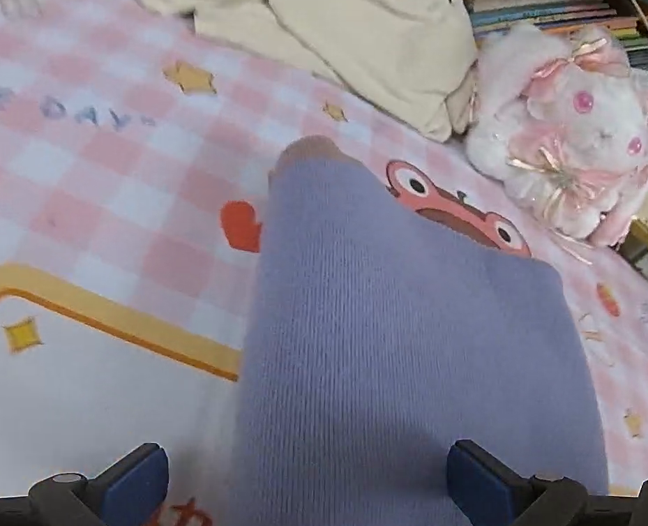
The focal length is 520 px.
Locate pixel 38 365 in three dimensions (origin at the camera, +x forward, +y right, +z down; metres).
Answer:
(0.158, -0.099, 0.033)

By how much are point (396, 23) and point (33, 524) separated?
43.1cm

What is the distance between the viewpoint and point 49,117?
230 mm

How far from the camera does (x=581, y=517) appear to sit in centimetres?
8.0

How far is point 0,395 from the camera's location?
14.4cm

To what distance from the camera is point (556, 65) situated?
14.91 inches

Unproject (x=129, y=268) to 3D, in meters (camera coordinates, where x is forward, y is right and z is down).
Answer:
(0.202, -0.079, 0.001)

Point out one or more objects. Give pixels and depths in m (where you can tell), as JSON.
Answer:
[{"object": "pink plush rabbit", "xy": [573, 137], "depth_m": 0.392}, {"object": "lavender knit garment", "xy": [405, 374]}]

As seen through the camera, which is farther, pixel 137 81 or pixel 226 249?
pixel 137 81

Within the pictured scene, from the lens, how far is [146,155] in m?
0.25

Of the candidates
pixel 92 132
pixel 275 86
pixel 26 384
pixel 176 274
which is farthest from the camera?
pixel 275 86

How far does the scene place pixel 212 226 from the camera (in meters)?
0.24

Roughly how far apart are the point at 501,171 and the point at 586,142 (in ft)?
0.26

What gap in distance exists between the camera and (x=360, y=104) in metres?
0.40

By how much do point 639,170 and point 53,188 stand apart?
1.499ft

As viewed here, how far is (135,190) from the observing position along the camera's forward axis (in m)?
0.23

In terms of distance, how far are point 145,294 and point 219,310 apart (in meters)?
0.03

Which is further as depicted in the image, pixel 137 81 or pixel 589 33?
pixel 589 33
